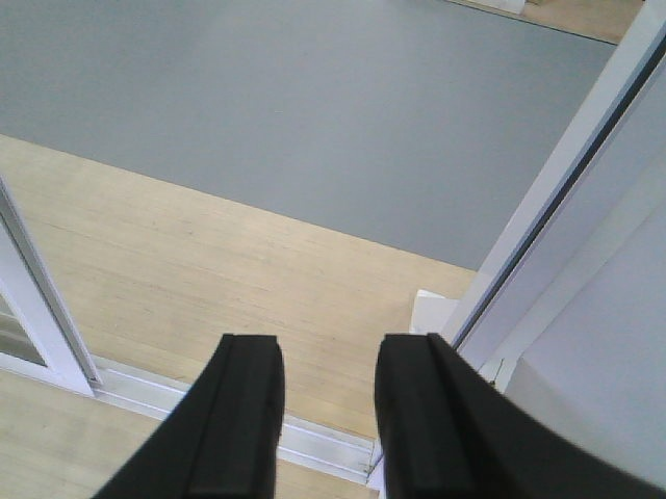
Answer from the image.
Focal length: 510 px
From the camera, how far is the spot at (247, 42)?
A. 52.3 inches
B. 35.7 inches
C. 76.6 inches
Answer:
C
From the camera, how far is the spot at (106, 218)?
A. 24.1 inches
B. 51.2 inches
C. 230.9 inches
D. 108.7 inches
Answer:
B
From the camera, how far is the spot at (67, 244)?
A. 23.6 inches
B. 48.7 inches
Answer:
B
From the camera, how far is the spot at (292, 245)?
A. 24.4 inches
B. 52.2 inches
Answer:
B
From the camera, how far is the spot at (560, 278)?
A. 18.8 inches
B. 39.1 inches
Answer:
A
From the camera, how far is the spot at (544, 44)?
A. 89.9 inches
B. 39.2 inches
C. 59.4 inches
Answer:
A
